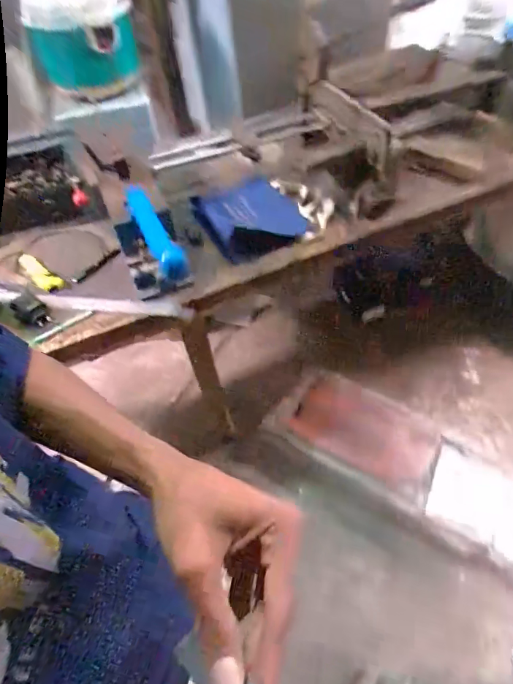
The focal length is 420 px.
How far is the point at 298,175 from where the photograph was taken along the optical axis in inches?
37.69

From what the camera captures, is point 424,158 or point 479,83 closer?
point 424,158

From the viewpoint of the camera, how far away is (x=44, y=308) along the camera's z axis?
0.83m

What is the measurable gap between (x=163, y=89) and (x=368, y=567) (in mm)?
1947

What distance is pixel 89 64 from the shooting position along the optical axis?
117.8 centimetres

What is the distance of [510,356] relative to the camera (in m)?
1.73

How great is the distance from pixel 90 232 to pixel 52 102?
65.1 centimetres

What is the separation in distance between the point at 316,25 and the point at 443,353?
1.14 metres

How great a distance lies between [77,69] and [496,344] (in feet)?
5.91

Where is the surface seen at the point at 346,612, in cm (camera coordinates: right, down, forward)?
(23.0, 69.6, 108.0)

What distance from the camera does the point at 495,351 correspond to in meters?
1.77

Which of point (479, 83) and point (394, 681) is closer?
point (394, 681)

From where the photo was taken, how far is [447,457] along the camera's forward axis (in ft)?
4.17

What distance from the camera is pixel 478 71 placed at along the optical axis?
0.97m

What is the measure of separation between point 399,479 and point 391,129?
904 millimetres

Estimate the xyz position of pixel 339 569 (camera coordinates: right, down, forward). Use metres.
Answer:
(0.236, 0.648, 1.197)

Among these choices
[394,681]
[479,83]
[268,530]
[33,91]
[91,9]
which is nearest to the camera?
[268,530]

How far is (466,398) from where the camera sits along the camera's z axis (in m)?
1.58

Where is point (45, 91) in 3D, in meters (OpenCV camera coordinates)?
(-0.628, -0.746, 1.252)

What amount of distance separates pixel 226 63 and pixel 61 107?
22.74 inches

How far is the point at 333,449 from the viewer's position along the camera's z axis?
130.4cm

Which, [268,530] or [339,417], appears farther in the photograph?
[339,417]

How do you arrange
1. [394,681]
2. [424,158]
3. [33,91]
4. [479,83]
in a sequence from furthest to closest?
1. [33,91]
2. [479,83]
3. [424,158]
4. [394,681]
